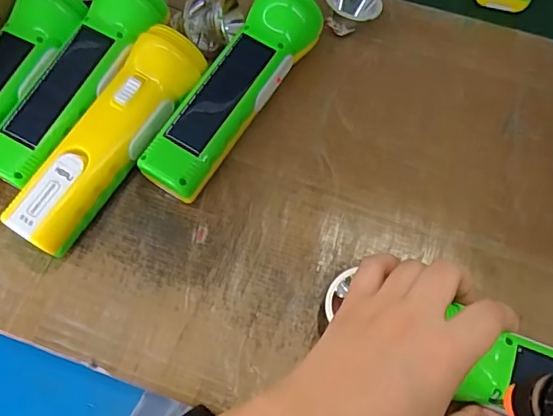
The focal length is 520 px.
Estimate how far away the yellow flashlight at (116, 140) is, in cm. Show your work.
Opposite edges: (186, 37), (27, 241)
Real size ~ 17.3 cm
Size in the image = sqrt((186 - 27)**2 + (241 - 37)**2) = 259 px
Depth = focal length * real size / size in the image = 520 * 17.3 / 259 = 34.7 cm
